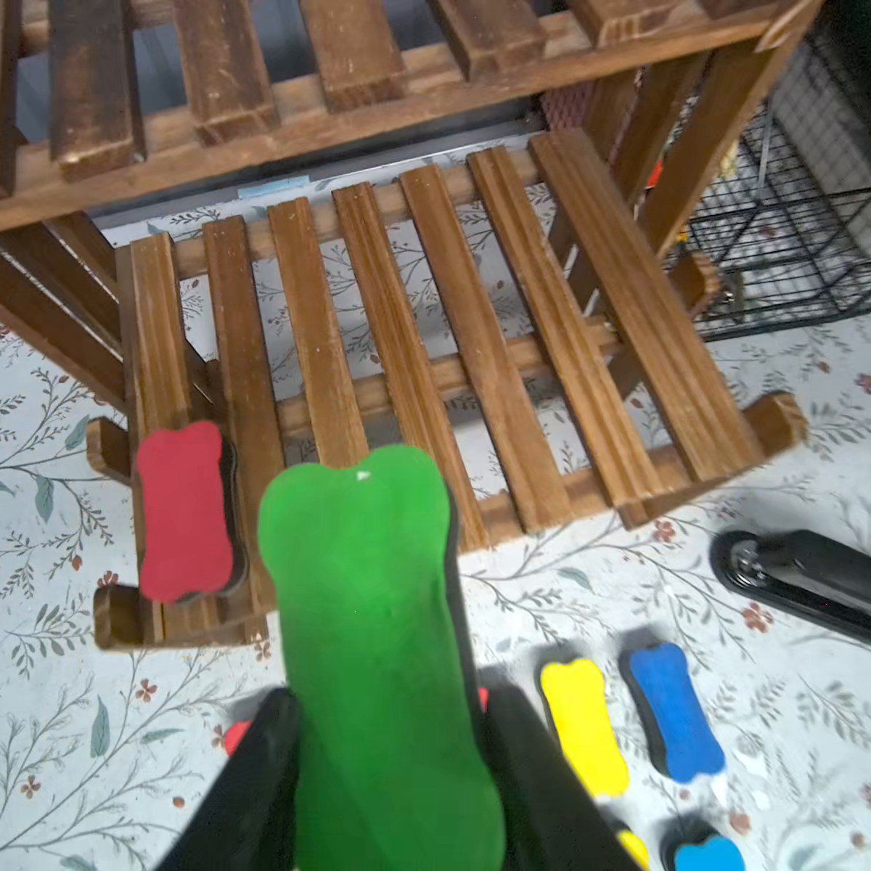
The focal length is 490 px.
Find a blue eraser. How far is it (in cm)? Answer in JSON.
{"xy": [687, 751], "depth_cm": 29.2}
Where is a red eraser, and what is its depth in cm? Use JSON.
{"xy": [194, 557], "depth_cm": 20.0}
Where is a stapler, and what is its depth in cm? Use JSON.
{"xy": [798, 573], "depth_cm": 28.8}
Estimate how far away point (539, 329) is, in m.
0.247
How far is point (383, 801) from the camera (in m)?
0.078
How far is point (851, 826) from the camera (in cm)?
29.2
